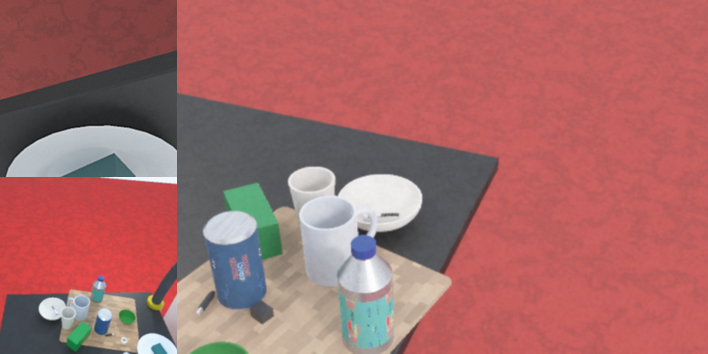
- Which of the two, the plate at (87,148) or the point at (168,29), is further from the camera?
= point at (168,29)
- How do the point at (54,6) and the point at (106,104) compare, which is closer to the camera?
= point at (106,104)
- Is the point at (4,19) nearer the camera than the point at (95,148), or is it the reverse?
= point at (95,148)
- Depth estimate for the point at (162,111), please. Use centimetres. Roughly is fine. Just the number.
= 26
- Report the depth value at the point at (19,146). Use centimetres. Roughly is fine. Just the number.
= 28
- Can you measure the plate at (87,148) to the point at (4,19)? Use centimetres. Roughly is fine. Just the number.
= 85
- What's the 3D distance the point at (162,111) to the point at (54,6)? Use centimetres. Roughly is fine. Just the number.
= 82
